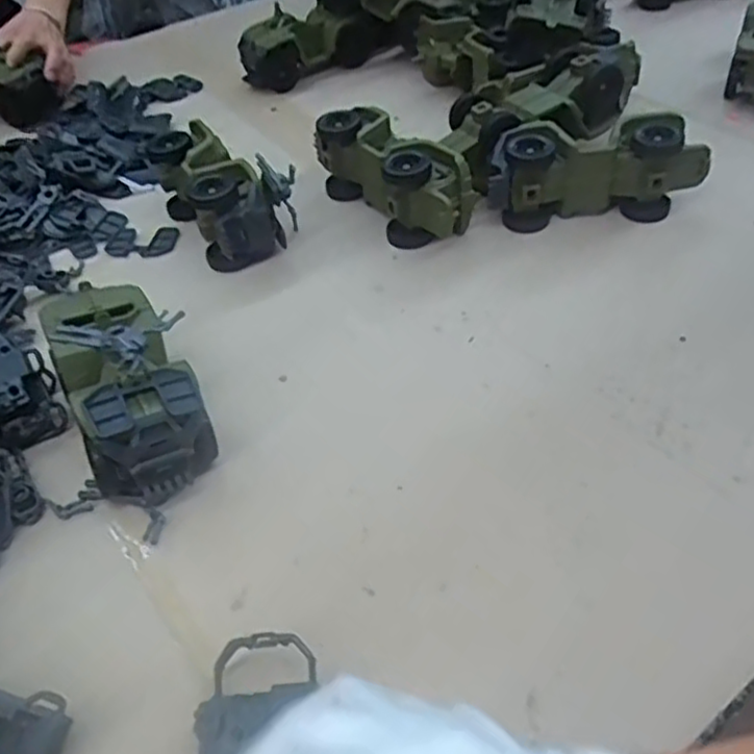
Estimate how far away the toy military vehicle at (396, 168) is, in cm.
71.2
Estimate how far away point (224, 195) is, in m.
0.678
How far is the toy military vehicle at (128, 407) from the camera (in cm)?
51.3
